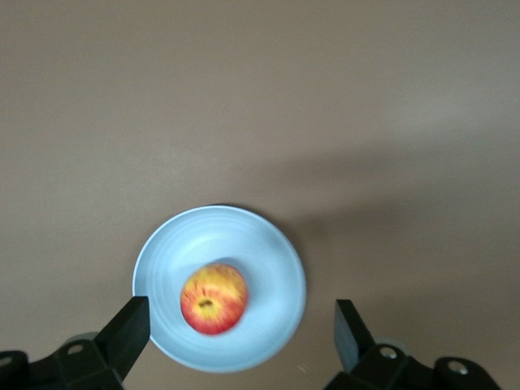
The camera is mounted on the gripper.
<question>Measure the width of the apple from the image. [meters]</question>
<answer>0.070 m.</answer>
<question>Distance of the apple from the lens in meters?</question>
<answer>0.324 m.</answer>
